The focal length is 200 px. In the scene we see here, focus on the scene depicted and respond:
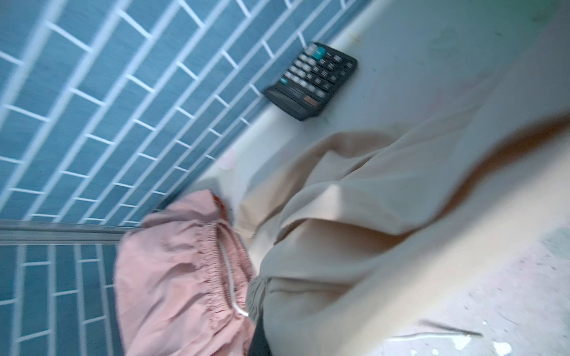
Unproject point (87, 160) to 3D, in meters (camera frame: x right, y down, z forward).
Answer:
(-0.314, -0.052, 0.328)

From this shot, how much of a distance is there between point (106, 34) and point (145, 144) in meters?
0.16

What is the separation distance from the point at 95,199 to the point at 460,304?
1.992ft

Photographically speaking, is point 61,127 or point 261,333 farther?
point 61,127

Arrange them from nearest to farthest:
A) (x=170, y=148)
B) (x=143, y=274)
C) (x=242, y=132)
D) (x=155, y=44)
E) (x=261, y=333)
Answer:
(x=261, y=333) → (x=155, y=44) → (x=143, y=274) → (x=170, y=148) → (x=242, y=132)

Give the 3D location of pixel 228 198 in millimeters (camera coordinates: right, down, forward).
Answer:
(-107, 12, 433)

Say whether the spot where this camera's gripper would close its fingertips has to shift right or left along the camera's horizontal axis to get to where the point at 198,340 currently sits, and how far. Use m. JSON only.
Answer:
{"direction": "left", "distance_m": 0.121}

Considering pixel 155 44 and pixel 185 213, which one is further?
pixel 185 213

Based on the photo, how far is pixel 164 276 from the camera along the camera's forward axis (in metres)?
0.35

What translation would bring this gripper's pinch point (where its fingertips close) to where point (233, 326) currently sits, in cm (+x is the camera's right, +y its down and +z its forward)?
(-7.1, 14.9, 22.6)

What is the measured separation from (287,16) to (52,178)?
0.45m

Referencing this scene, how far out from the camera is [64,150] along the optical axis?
30.2 cm

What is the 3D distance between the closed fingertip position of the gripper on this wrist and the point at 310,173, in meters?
0.20

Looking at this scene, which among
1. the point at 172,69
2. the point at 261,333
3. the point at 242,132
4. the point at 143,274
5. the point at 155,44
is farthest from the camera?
the point at 242,132

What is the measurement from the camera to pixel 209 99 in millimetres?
364

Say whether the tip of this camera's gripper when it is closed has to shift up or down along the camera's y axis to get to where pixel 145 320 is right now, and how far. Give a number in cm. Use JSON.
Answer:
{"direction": "down", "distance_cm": 15.8}

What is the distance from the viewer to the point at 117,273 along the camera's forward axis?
14.85 inches

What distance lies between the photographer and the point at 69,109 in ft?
0.89

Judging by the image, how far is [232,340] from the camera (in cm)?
31.5

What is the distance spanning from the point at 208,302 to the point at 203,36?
1.227 feet

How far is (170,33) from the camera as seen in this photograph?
0.27 meters

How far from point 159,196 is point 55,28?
315mm

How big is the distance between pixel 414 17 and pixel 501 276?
1.225 ft

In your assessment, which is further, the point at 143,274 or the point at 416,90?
the point at 143,274

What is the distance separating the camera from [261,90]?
0.41 meters

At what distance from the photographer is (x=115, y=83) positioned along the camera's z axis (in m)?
0.28

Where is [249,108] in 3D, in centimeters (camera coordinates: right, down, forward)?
(-6.0, -16.7, 42.1)
